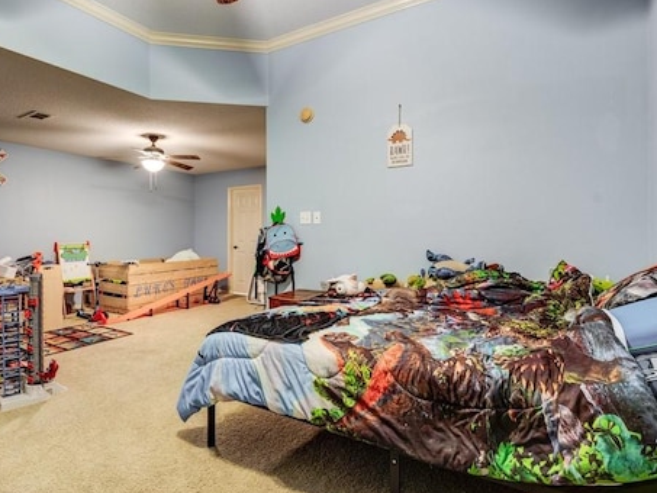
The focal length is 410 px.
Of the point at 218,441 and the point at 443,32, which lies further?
the point at 443,32

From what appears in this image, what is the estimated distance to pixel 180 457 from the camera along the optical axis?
6.18 feet

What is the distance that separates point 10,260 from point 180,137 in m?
2.57

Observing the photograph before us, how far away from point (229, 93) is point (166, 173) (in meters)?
3.71

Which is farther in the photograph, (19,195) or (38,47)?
(19,195)

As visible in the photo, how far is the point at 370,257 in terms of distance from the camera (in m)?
3.41

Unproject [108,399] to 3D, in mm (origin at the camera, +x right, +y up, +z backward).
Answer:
(-1432, -993, -2498)

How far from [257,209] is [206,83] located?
11.2 ft

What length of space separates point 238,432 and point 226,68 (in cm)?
312

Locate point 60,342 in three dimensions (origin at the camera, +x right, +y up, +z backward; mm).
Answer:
(-2643, -952, -3725)

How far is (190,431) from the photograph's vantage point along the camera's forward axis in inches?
84.6

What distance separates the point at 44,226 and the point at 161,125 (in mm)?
2466

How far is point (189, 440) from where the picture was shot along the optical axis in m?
2.06

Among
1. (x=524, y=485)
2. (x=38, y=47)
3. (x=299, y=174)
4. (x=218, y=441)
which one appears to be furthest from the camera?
(x=299, y=174)

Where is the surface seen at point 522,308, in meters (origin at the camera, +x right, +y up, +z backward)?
(1.00, -0.32, -2.27)

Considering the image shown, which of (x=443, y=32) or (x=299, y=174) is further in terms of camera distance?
(x=299, y=174)

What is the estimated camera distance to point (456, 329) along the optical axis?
1839mm

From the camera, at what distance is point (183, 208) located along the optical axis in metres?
7.31

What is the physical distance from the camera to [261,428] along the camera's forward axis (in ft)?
7.33

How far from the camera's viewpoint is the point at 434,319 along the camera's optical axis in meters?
2.03

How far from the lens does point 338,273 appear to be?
11.7ft

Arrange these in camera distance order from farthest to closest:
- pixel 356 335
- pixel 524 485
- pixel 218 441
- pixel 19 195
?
pixel 19 195, pixel 218 441, pixel 356 335, pixel 524 485

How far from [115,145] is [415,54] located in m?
4.01
